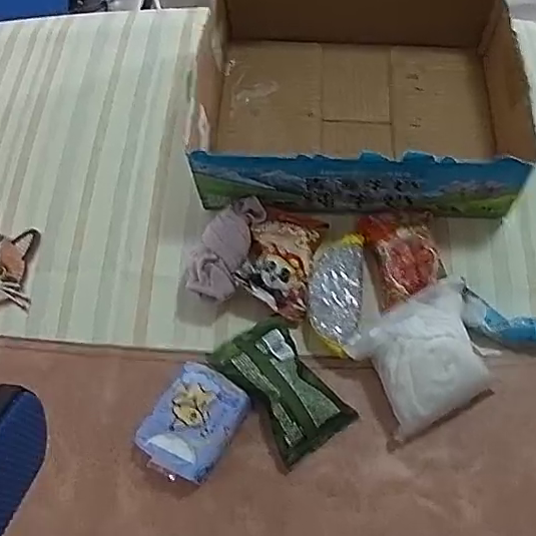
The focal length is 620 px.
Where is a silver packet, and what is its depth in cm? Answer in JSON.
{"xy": [337, 296], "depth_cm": 57.0}
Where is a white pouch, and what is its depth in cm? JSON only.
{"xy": [430, 364], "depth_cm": 51.6}
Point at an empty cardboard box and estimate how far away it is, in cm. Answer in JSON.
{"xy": [360, 83], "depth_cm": 72.6}
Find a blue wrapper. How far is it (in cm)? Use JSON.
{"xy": [525, 329], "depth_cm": 56.1}
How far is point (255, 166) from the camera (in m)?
0.567
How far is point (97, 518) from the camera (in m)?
0.488
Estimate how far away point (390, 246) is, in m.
0.597
